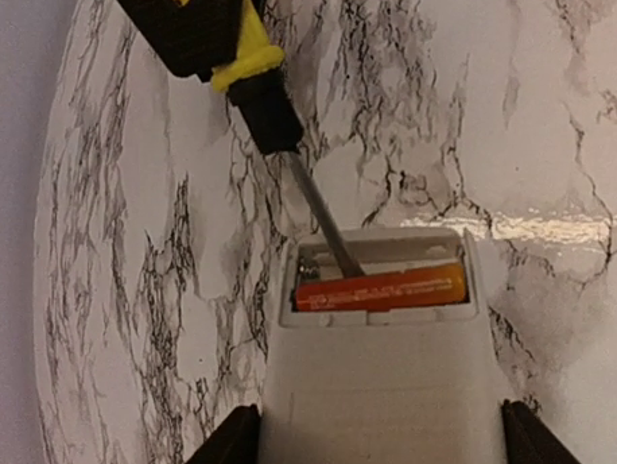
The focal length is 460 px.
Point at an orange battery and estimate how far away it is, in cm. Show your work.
Position in the image: (425, 286)
Edges: (297, 304), (464, 282)
Size in pixels = sqrt((464 - 297)^2 + (304 - 282)^2) = 168 px
Real size: about 4.2 cm
Distance = focal length * real size / size in pixels = 460 * 4.2 / 168 = 11.5 cm
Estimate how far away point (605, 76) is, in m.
0.147
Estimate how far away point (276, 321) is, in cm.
10.7
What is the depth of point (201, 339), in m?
0.240
